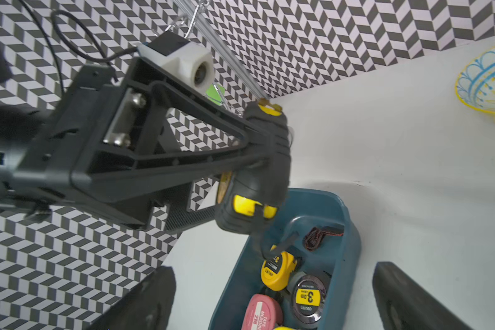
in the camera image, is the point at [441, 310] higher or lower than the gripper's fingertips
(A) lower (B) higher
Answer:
A
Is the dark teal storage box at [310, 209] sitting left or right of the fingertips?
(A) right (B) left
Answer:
A
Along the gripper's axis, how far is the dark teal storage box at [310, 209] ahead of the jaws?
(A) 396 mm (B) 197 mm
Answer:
B
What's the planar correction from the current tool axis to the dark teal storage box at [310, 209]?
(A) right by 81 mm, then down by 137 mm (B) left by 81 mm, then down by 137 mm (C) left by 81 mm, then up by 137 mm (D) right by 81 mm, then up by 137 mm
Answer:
A
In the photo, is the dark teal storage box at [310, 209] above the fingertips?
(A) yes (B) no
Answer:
A
